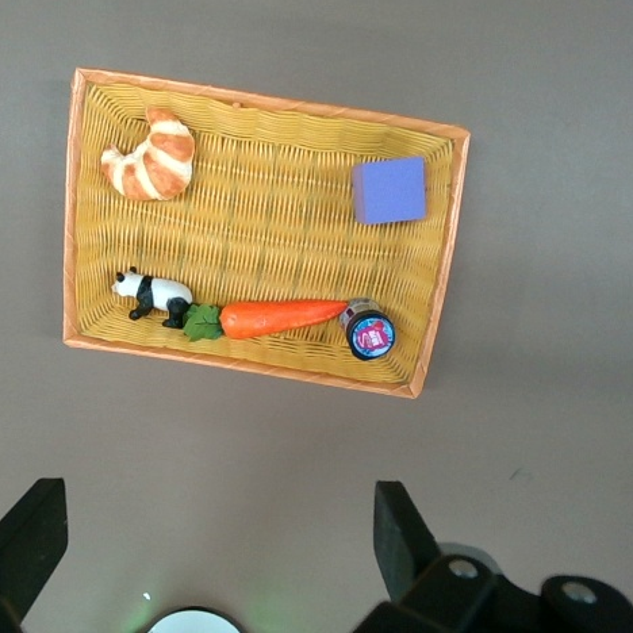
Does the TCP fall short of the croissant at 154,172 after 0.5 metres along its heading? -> No
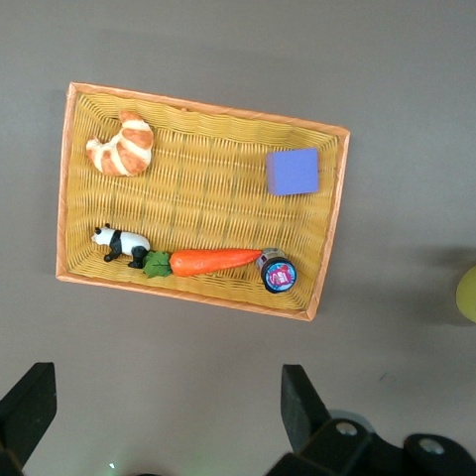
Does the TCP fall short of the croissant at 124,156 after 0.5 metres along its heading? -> No
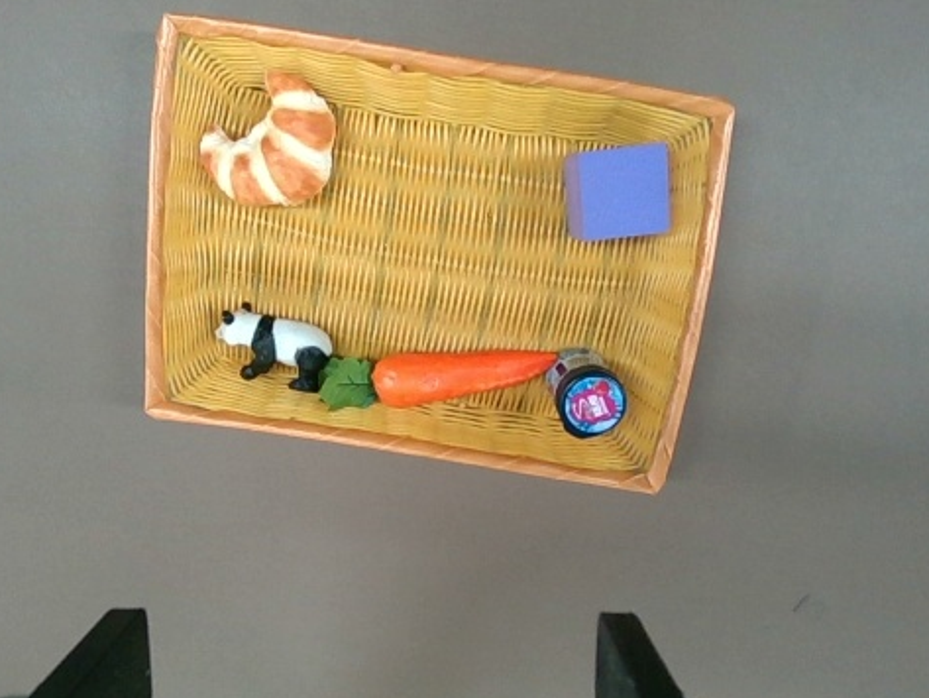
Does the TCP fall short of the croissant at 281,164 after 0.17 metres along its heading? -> Yes
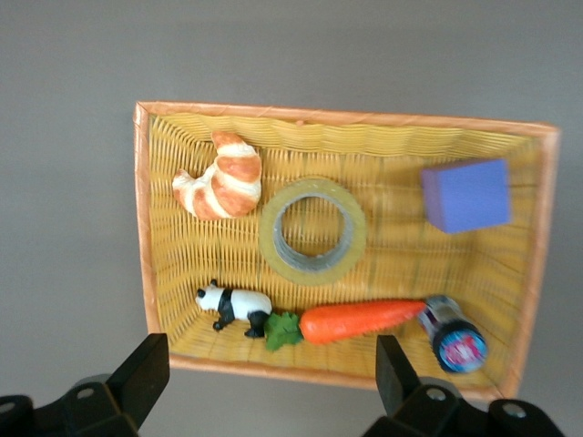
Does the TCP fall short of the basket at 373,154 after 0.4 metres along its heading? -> No
